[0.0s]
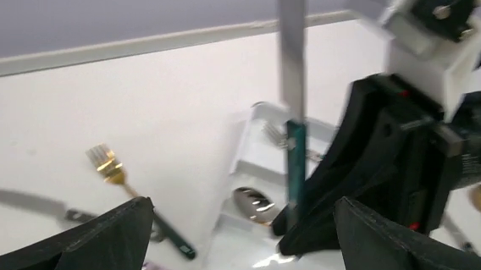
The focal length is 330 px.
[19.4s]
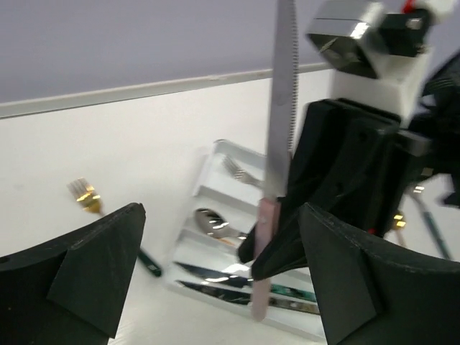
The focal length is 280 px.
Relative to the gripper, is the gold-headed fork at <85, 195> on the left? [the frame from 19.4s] yes
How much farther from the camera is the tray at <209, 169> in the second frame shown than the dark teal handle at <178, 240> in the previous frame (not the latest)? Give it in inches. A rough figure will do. 4 in
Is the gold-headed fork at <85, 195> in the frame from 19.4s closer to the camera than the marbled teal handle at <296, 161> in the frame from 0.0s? no
